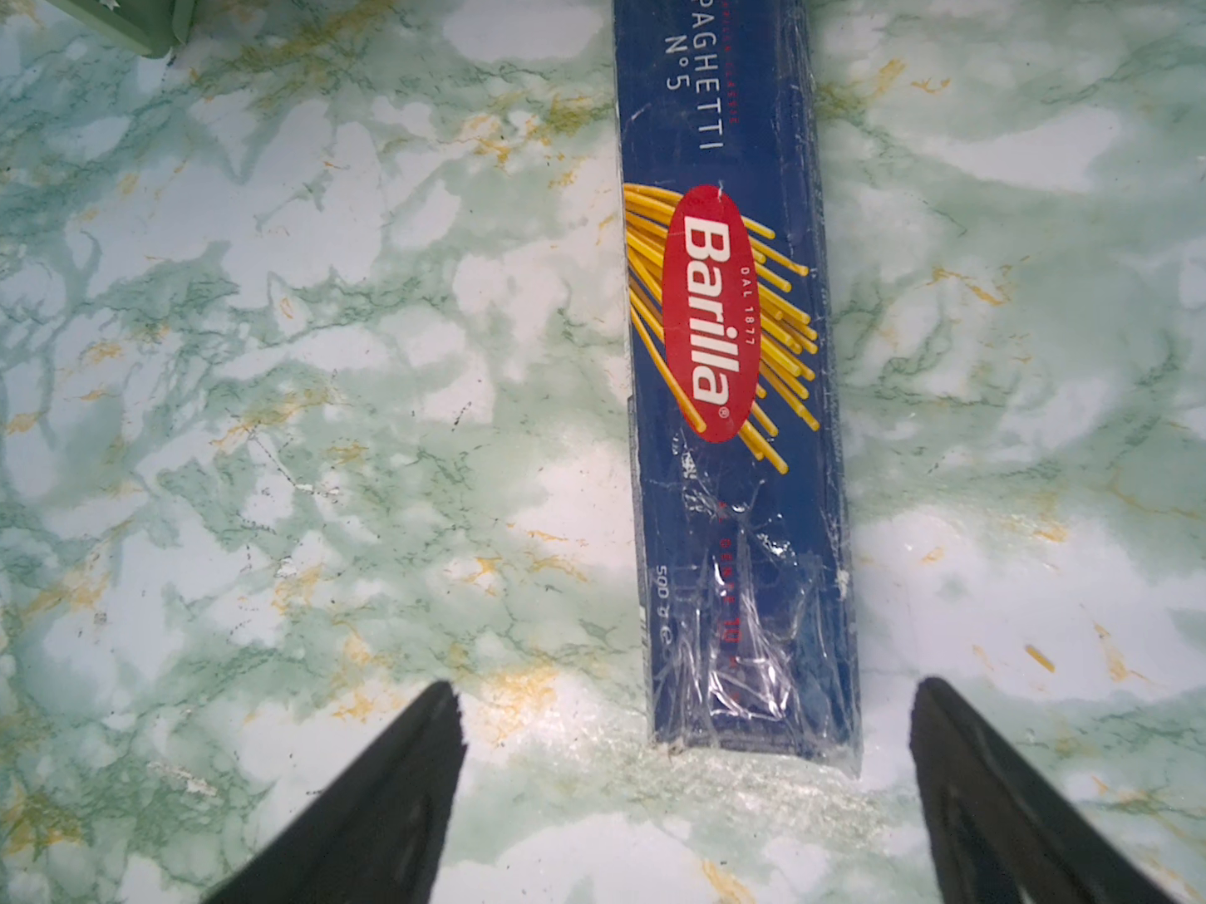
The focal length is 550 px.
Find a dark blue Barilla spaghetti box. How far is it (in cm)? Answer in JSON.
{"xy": [735, 438], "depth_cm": 17.7}
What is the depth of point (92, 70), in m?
0.340
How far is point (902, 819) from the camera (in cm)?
6.4
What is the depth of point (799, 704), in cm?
16.6
